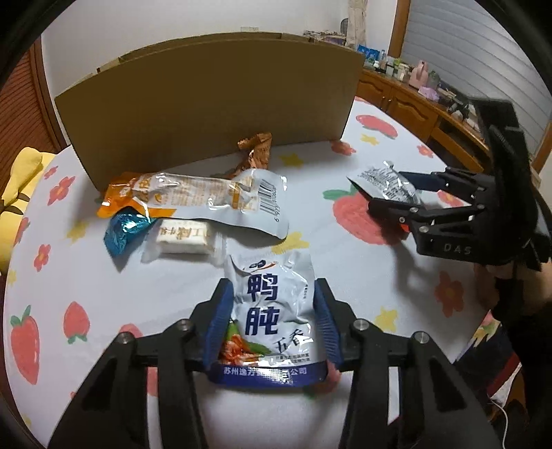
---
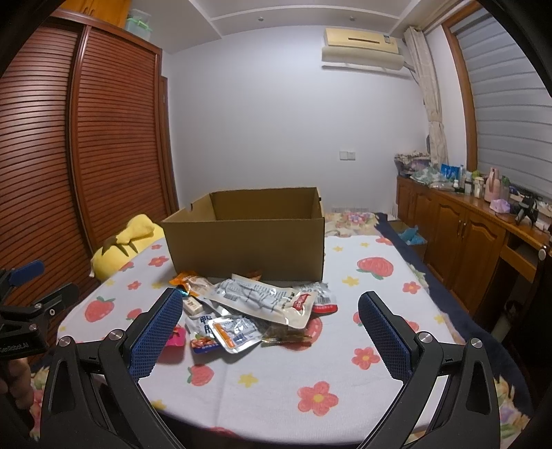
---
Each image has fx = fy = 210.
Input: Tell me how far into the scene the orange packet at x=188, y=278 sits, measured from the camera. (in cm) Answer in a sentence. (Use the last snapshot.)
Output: The orange packet at x=188, y=278 has a depth from the camera of 36.1cm.
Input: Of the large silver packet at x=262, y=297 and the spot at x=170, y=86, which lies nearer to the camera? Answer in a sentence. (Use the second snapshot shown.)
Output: Of the large silver packet at x=262, y=297 and the spot at x=170, y=86, the camera is closer to the large silver packet at x=262, y=297.
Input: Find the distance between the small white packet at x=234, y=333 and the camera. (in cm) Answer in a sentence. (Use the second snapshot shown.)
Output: The camera depth at the small white packet at x=234, y=333 is 25.1cm.
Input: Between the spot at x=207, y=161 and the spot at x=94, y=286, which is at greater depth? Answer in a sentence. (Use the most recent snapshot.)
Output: Of the spot at x=207, y=161 and the spot at x=94, y=286, the camera is farther from the spot at x=207, y=161.
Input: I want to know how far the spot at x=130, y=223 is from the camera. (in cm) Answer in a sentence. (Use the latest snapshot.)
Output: The camera sees the spot at x=130, y=223 at a depth of 76.5cm.
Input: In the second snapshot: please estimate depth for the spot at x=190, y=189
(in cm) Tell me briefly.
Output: The camera is separated from the spot at x=190, y=189 by 233.4cm.
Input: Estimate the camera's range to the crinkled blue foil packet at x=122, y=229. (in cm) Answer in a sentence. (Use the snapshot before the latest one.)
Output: The crinkled blue foil packet at x=122, y=229 appears at a camera distance of 12.7cm.
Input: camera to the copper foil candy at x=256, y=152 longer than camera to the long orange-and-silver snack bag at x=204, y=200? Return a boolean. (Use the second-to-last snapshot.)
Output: true
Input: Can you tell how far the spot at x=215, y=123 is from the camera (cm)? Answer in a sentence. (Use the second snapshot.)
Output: The range from the camera to the spot at x=215, y=123 is 202.1cm.
